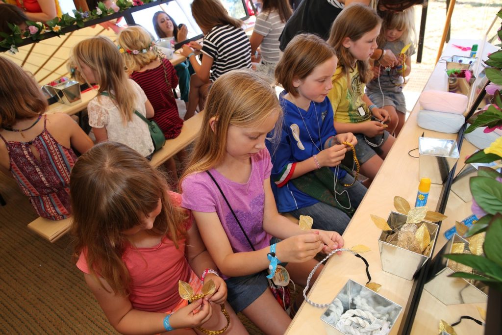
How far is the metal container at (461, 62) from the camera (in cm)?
234.6
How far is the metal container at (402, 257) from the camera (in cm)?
100.3
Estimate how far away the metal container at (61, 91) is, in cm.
243.6
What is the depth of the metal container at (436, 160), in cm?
138.7
